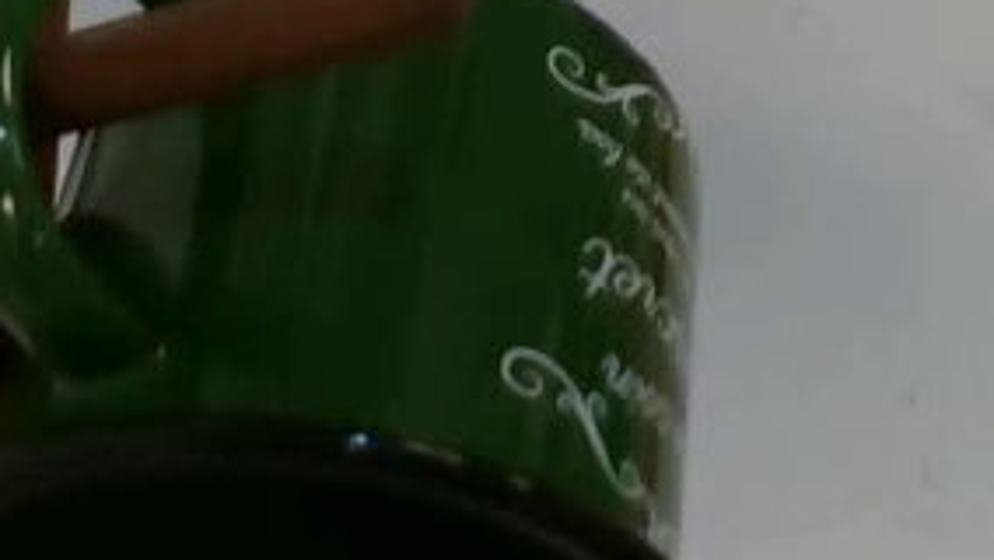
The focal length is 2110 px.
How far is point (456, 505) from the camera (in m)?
0.213
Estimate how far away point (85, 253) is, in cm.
22.9
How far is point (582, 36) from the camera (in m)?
0.252
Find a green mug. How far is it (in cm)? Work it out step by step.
Pixel: (351, 320)
Edge pixels: (17, 348), (685, 377)
Apparent size = √((685 - 17)² + (377 - 348)²) = 669 px
Real size ≈ 7.5 cm
Distance from the camera = focal length × real size / apparent size = 2110 × 7.5 / 669 = 23.7 cm
